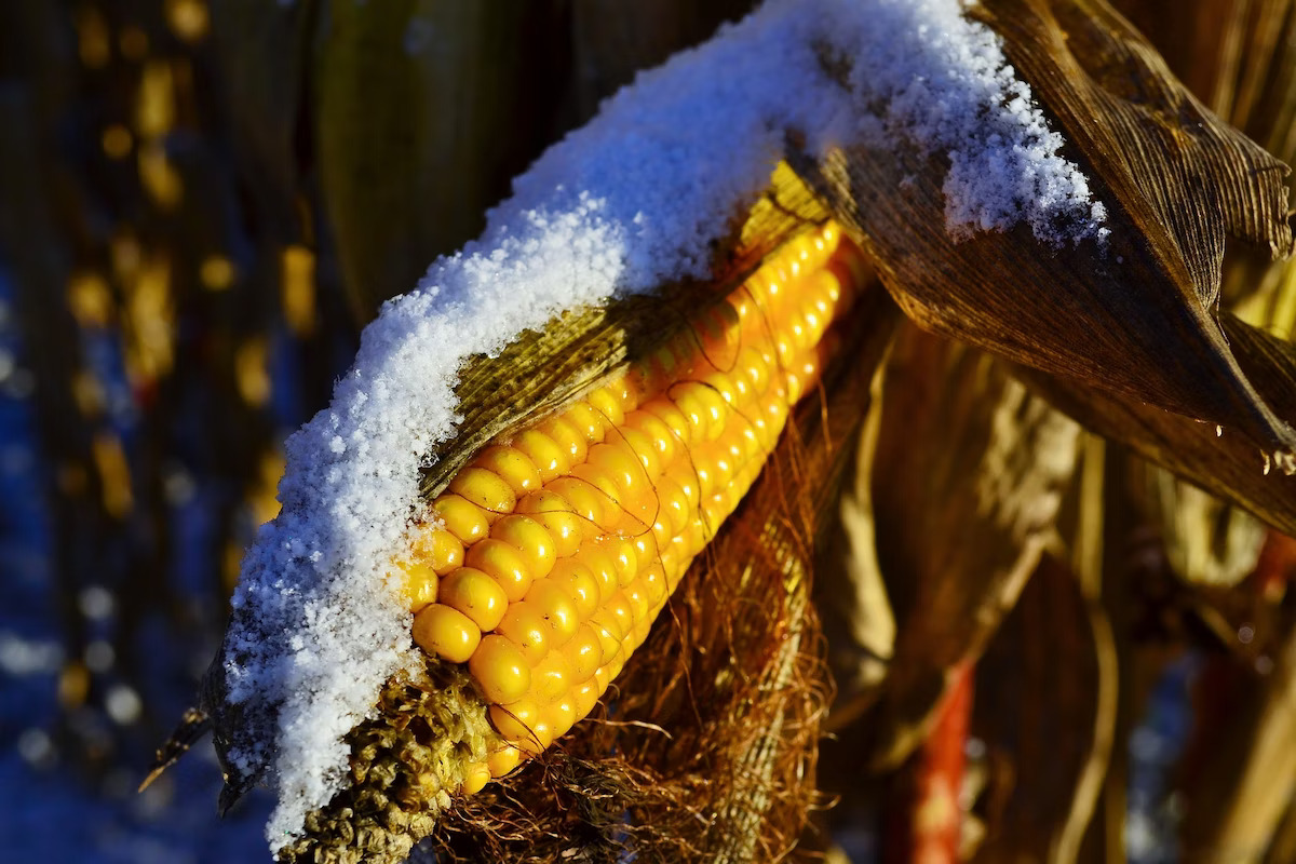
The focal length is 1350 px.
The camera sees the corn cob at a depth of 25.9 cm.
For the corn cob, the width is 4.2 cm.
